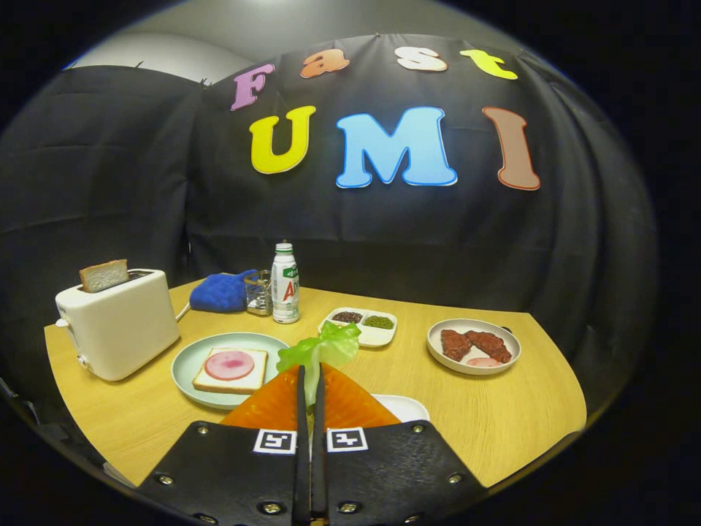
- the pale green round plate at 188,365 depth from viewpoint: 11.0 inches
- farther from lens, the white two-slot toaster at 120,329 or the white plastic bottle at 285,283: The white plastic bottle
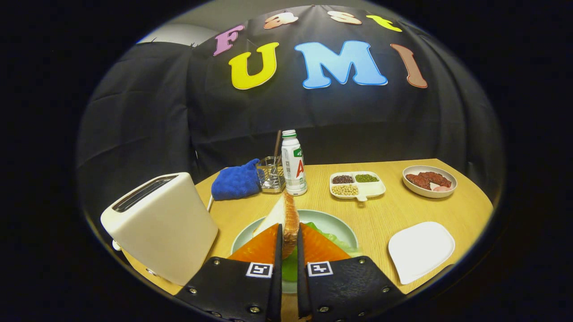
- the blue cloth at 236,182 depth from viewpoint: 16.1 inches
- farther from lens, the green plate at 333,222 or the bottle at 294,163: The bottle
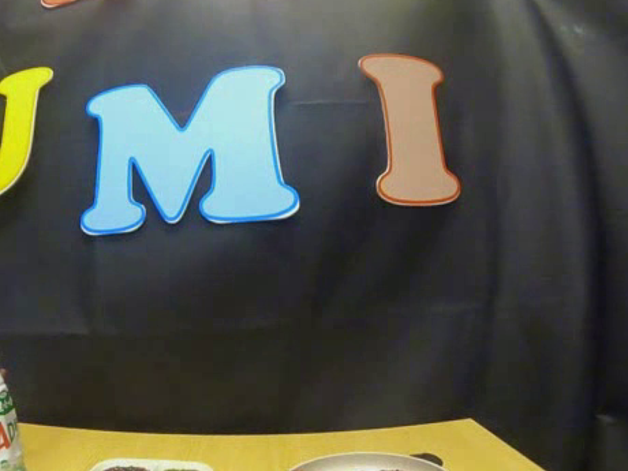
- pixel 152,423 depth from viewpoint: 23.9 inches
- farther from lens, the round white plate at 370,462 or pixel 471,314: Pixel 471,314
